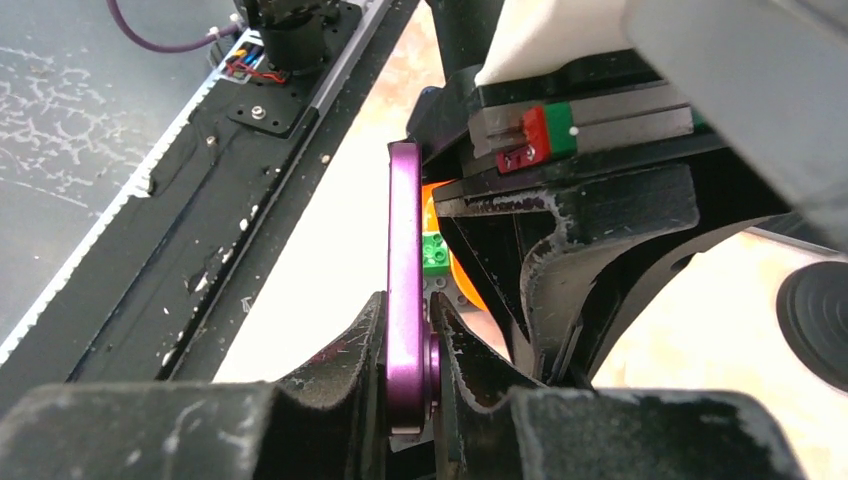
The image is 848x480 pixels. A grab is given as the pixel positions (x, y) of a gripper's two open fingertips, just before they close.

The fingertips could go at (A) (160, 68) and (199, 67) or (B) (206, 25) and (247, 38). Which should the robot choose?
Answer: A

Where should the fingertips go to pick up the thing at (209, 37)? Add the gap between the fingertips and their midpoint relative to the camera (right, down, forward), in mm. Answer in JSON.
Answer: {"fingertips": [[155, 76], [211, 53]], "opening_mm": 60, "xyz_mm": [-248, -184, 441]}

